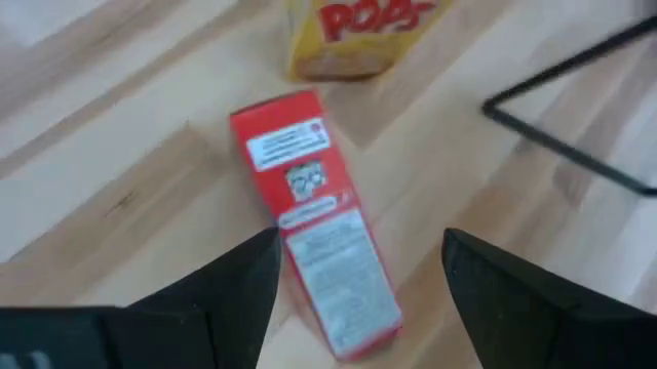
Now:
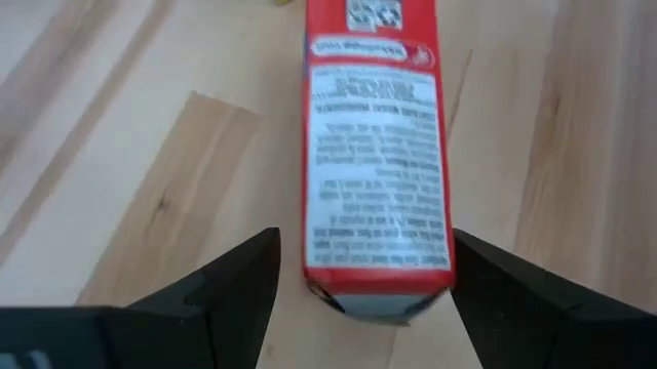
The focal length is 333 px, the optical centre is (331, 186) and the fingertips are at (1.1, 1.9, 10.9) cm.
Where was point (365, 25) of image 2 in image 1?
[305, 192]
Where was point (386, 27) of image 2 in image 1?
[317, 187]
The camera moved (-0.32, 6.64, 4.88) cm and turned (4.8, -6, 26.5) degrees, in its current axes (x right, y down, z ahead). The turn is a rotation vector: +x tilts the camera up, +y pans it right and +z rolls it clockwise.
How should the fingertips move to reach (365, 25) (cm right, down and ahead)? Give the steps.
Same point in image 1: (305, 192)
Lens distortion: small
Corrected for the turn = (305, 192) rotated by (-4.8, 6, -26.5) degrees = (350, 222)
Parallax in y = 222 - 25 = 197 px
Pixels from centre = 222 - 186 = 36 px
Depth = (focal length · move down - pixels from centre · move ahead) / parallax = (333 · 6.64 - 36 · 4.88) / 197 = (2211.12 - 175.68) / 197 = 2035.44 / 197 = 10.3 cm
Right of the camera = (x - centre x) · depth / focal length = (365 - 331) · 10.3 / 333 = 1.1 cm
Down from the camera = (y - centre y) · depth / focal length = (25 - 186) · 10.3 / 333 = -5.0 cm
Offset = (right, down, depth) - fingertips = (1.1, -5.0, 10.3) - (1.1, 1.9, 10.9) = (0.0, -6.9, -0.6) cm
Between the fingers? no
